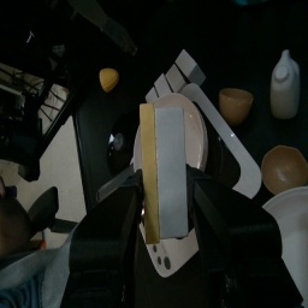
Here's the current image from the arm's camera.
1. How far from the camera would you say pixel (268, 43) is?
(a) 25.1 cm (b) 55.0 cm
(a) 25.1 cm
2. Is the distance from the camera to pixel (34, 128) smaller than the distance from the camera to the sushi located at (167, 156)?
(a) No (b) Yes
(a) No
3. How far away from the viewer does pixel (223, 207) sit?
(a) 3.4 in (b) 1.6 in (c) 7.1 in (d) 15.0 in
(a) 3.4 in
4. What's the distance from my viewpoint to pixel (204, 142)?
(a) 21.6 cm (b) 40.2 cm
(a) 21.6 cm
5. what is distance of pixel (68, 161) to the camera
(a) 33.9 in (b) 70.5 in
(b) 70.5 in
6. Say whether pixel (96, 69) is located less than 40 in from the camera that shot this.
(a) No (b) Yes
(b) Yes
